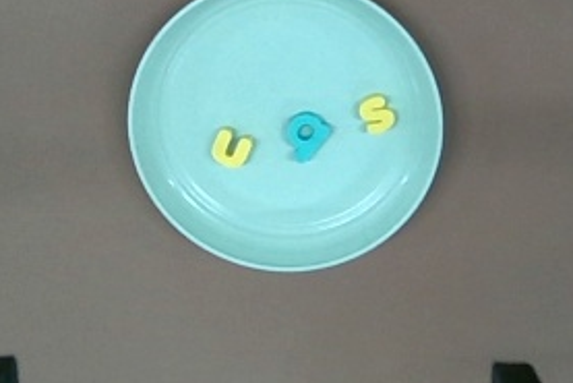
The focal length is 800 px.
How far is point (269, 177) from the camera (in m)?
0.539
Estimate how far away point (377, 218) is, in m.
0.536
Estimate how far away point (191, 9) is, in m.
0.488
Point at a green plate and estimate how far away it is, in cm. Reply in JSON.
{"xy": [272, 212], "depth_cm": 54.7}
